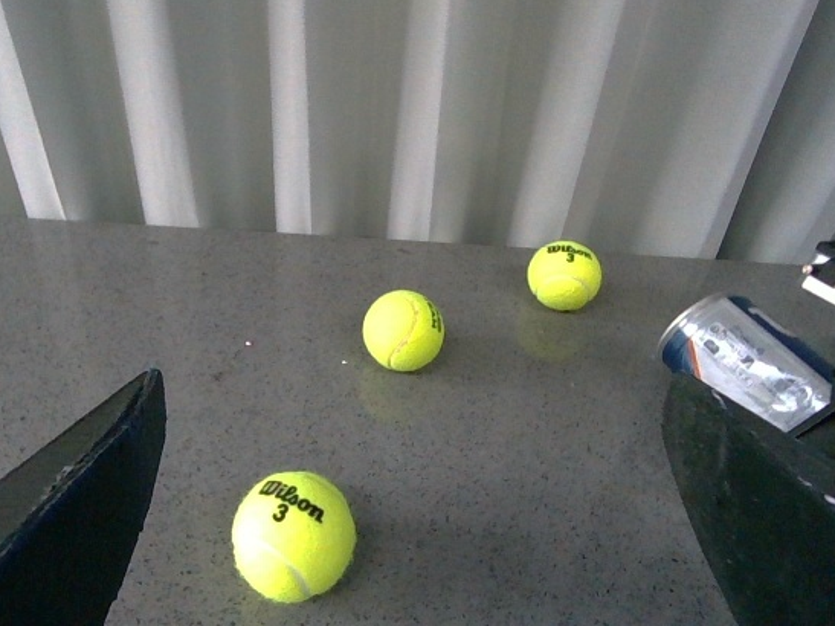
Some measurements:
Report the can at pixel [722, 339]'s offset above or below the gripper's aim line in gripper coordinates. Down by 16.1 cm
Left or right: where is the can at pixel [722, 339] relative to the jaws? Right
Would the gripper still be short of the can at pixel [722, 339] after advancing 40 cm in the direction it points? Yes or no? No
